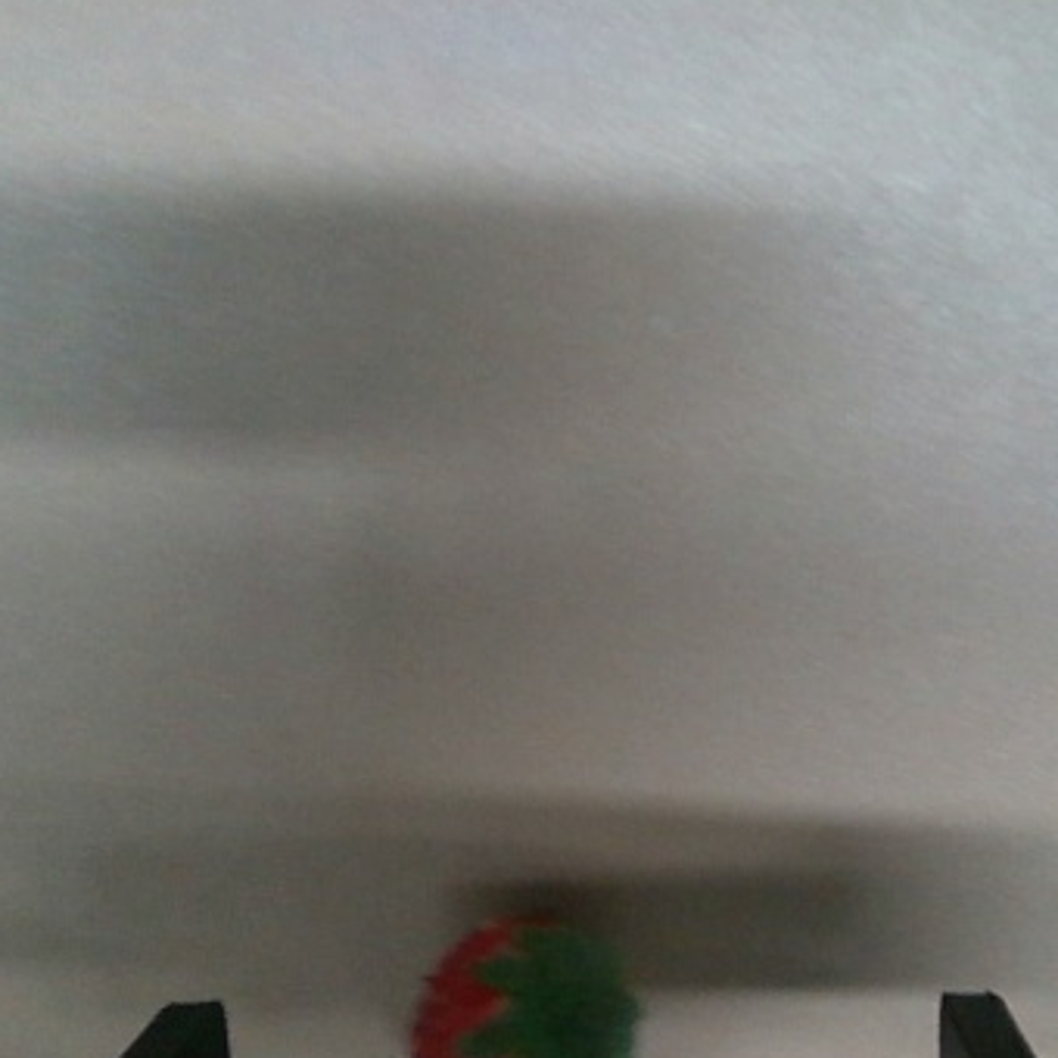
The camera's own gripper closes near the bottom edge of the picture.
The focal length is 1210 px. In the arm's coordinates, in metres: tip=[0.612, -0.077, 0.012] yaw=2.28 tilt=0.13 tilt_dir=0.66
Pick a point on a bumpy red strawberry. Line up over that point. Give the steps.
Bumpy red strawberry: at (524, 1015)
Going straight down, the gripper lands at: (588, 1021)
Gap right in the image ≈ -0.008 m
Gap up in the image ≈ 0.003 m
Image right, in the arm's axes = (cos(yaw), sin(yaw)) = (cos(2.28), sin(2.28)) = (-0.651, 0.759)
Image up, in the arm's axes = (-sin(yaw), cos(yaw)) = (-0.759, -0.651)
Move = gap right × image right + gap up × image up = -0.008 × (-0.651, 0.759) + 0.003 × (-0.759, -0.651) = (0.003, -0.008) m
Goal = tip + move = (0.612, -0.077) + (0.003, -0.008) = (0.615, -0.085) m
Distance to move = √(0.003² + (-0.008)²) = 0.009 m
Lined up already (within 0.02 m)? 0.009 < 0.02, so yes
